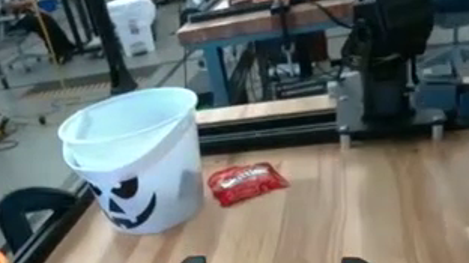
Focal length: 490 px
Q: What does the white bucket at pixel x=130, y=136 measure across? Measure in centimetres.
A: 12.7cm
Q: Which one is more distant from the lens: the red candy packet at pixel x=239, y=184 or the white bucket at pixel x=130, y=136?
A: the red candy packet
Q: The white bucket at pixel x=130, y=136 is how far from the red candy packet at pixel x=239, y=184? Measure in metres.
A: 0.152m
